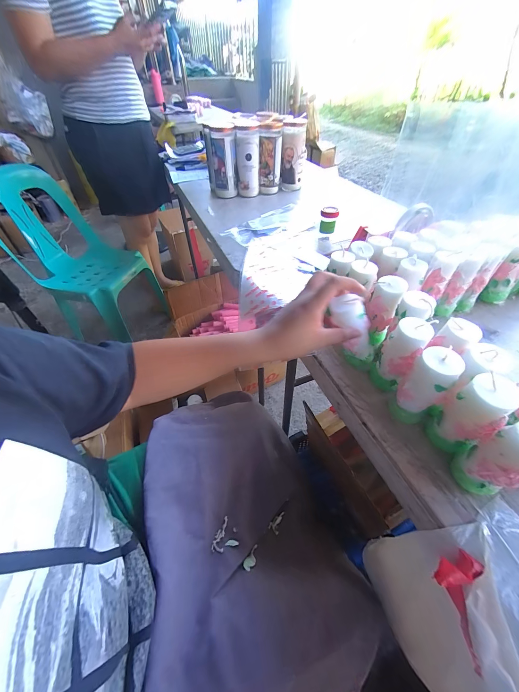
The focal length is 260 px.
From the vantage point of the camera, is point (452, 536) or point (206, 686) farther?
point (206, 686)

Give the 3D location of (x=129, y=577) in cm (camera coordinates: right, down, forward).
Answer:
(-14.9, 26.5, 30.3)

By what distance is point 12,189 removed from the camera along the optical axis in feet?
3.458

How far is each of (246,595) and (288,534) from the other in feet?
0.374

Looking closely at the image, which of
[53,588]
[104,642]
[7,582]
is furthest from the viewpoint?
[104,642]

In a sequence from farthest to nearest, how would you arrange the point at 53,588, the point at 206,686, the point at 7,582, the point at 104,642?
the point at 206,686 > the point at 104,642 > the point at 53,588 > the point at 7,582

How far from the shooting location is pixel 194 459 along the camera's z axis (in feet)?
1.478

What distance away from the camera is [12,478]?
0.188 metres

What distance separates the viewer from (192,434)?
0.489m

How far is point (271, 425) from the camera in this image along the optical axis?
563 millimetres

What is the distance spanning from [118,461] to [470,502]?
1.706 ft

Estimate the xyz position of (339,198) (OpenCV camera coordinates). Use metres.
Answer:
(0.280, -0.521, 0.933)

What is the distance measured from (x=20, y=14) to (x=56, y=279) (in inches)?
31.79

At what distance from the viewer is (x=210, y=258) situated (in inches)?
66.94

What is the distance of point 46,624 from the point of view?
185mm

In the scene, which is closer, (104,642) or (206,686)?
(104,642)

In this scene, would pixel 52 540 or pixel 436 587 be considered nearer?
pixel 52 540

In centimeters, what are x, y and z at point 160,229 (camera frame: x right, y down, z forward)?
(-81.6, -95.9, 217.4)

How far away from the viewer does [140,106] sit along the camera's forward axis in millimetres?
1009

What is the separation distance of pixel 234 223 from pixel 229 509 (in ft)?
2.112

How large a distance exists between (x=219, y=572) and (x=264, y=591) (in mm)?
68

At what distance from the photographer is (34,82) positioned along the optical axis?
1.800 m

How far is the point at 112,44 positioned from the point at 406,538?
58.72 inches
